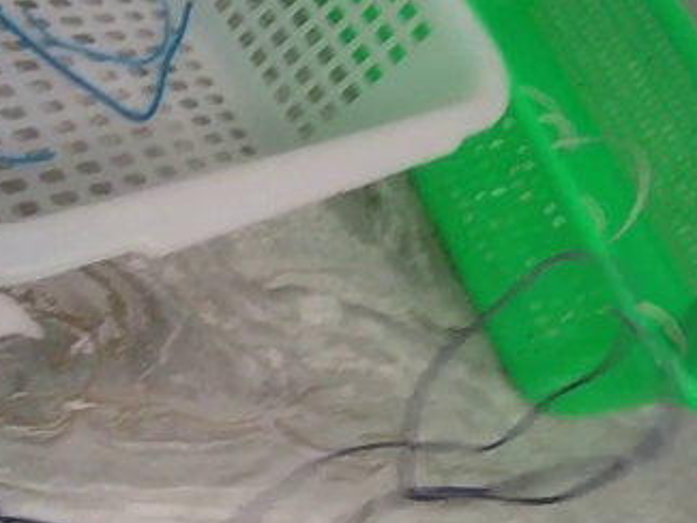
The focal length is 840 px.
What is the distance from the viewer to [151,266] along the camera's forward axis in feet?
1.077

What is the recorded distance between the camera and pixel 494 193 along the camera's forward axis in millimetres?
389

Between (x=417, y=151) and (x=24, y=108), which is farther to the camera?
(x=24, y=108)

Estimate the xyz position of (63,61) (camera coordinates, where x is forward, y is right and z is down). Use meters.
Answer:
(0.344, -0.114, -0.080)

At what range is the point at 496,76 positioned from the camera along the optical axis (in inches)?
13.30

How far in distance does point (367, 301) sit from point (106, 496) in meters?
0.156

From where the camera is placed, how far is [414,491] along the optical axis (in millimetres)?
348

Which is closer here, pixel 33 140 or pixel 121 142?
pixel 33 140

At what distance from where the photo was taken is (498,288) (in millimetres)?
405

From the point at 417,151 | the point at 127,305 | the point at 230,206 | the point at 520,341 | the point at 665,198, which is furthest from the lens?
the point at 665,198

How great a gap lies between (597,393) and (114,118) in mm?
242

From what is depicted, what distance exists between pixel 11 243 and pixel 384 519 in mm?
204

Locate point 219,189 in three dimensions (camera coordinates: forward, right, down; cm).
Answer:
(22.1, -3.3, -1.8)

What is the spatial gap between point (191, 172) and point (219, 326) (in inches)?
2.68

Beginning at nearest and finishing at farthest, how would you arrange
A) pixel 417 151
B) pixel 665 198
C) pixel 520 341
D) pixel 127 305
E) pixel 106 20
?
1. pixel 417 151
2. pixel 127 305
3. pixel 106 20
4. pixel 520 341
5. pixel 665 198

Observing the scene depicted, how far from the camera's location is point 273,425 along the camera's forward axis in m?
0.324

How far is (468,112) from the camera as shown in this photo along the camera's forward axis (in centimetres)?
31.4

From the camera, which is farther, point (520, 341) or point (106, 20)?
point (520, 341)

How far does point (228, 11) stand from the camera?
1.298ft

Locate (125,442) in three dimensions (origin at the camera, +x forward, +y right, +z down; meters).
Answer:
(0.286, -0.075, 0.061)

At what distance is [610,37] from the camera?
1.898ft

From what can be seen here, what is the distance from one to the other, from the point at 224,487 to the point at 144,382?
47 millimetres

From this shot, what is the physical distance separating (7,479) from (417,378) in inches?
7.25
